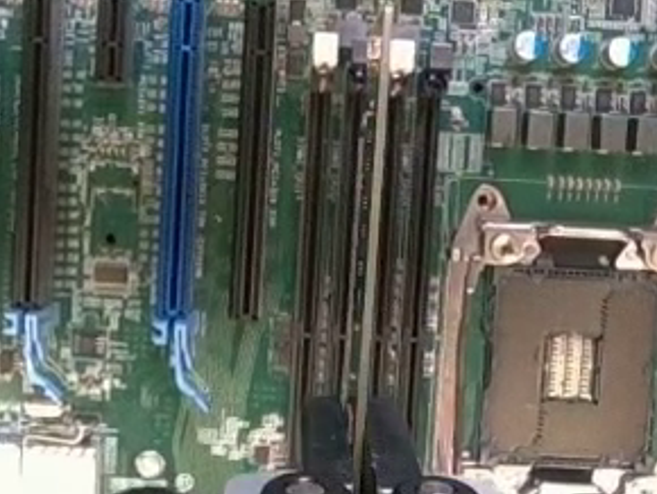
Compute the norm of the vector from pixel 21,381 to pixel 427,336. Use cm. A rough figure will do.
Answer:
Looks like 12cm.
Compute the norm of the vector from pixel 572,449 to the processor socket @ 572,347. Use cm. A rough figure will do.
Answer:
Looks like 3cm.
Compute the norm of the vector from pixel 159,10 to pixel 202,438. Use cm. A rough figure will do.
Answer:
Looks like 12cm.
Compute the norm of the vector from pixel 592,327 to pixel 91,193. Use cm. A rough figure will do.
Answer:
Looks like 15cm.
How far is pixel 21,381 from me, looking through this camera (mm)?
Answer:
257mm or so.
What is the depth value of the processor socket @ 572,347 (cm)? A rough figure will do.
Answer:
27cm or so.
